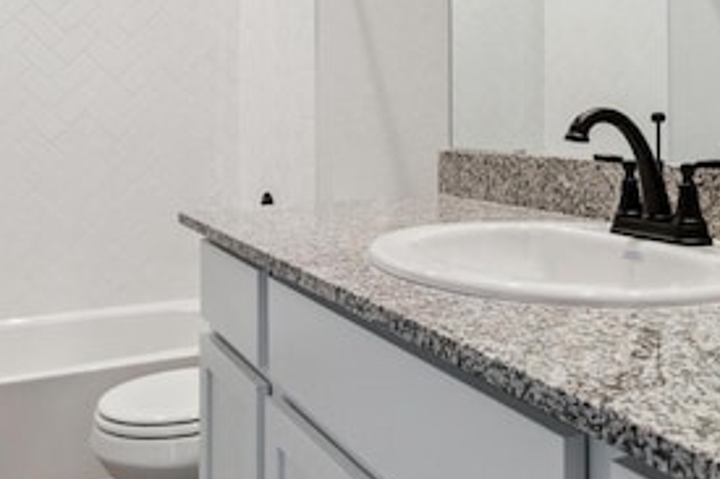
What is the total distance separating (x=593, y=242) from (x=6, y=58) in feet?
7.61

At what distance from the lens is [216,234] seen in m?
1.32

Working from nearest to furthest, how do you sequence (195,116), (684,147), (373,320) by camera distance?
(373,320) → (684,147) → (195,116)

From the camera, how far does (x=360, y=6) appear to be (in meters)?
2.10

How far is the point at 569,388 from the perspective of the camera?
1.75 ft

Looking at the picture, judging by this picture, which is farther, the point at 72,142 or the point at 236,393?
the point at 72,142

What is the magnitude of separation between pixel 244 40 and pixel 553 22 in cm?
176

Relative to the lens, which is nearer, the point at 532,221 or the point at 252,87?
the point at 532,221

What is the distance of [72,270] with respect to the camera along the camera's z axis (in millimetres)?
2944

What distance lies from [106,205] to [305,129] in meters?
0.91

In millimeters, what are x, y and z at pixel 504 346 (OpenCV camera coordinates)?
(114, 82, 630)

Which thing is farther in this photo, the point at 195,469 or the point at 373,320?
the point at 195,469

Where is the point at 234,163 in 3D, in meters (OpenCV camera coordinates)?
(-0.49, -0.31, 3.14)

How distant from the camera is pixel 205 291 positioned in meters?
1.50

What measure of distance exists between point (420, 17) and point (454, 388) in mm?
1322

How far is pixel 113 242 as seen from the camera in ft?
9.85

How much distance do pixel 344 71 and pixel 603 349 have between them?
172 cm

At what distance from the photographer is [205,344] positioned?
1.51m

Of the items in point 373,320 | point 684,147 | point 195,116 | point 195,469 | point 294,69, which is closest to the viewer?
point 373,320

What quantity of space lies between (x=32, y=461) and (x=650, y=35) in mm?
1975

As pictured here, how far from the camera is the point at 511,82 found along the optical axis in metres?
1.60

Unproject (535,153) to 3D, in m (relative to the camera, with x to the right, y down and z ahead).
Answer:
(0.35, -0.17, 1.55)

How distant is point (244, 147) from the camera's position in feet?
10.1
